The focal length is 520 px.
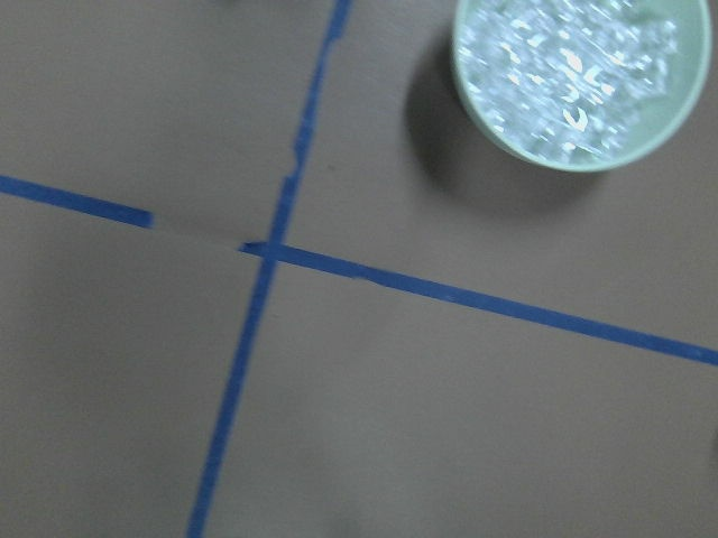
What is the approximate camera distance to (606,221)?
1.070 feet

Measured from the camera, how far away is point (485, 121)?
10.95 inches

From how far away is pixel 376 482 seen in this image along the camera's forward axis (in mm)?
322

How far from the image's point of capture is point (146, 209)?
0.296 metres

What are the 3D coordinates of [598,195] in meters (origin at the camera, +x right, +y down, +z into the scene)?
(0.149, -0.045, 0.324)

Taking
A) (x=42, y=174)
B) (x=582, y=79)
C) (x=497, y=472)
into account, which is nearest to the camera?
(x=42, y=174)

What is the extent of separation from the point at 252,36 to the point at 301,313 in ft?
0.530

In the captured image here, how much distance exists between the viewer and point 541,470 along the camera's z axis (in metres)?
0.334

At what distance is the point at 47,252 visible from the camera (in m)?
0.292

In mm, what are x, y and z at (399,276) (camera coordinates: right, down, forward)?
(24, 5, 314)

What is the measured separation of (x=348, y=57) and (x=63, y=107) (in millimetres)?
162

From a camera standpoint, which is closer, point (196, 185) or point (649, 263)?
point (196, 185)

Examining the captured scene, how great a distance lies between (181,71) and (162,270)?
114 mm

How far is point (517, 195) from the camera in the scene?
319 mm

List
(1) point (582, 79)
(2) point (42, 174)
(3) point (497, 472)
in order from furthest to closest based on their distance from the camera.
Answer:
(3) point (497, 472)
(1) point (582, 79)
(2) point (42, 174)

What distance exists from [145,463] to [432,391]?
17.7 cm

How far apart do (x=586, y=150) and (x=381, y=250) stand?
136 millimetres

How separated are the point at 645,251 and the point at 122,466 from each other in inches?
13.66

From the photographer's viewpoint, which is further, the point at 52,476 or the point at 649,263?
the point at 649,263

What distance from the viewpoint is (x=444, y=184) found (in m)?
0.313

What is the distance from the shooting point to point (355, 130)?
0.305 m

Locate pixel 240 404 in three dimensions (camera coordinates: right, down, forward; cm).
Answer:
(-7.2, 8.2, 31.0)

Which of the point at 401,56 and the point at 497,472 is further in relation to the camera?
the point at 497,472
